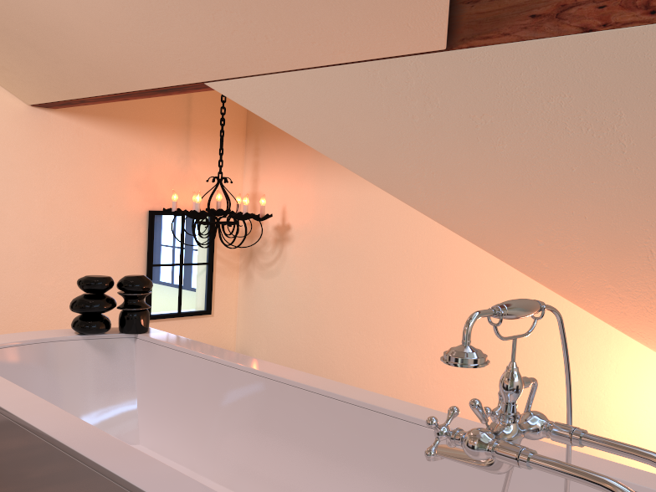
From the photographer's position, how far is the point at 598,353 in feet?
9.87

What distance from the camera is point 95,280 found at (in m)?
2.55

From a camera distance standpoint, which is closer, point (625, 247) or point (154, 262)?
point (625, 247)

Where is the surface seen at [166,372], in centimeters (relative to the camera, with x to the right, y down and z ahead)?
(-54, 43, 250)

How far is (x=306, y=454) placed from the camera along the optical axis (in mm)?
2017

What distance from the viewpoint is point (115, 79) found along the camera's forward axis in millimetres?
2999

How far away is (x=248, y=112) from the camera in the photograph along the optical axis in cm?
468

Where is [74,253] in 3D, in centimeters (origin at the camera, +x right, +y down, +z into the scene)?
(-134, 4, 399)

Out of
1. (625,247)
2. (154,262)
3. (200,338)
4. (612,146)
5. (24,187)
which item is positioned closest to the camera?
(612,146)

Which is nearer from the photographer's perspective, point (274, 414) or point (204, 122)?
point (274, 414)

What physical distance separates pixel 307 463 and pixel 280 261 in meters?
2.50

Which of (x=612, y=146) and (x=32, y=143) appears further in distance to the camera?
(x=32, y=143)

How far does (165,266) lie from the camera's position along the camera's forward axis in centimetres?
437

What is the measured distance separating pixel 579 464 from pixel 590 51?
2.95ft

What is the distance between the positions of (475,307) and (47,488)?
7.52ft

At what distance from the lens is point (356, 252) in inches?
158

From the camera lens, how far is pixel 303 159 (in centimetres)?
430

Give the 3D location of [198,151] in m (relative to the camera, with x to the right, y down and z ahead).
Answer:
(-0.77, -0.57, 4.46)

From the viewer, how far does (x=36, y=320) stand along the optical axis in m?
3.88

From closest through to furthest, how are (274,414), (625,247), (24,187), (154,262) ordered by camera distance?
(625,247), (274,414), (24,187), (154,262)

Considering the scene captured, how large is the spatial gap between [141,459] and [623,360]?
217cm

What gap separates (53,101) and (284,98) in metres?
1.61

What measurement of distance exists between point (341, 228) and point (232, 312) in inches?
43.0
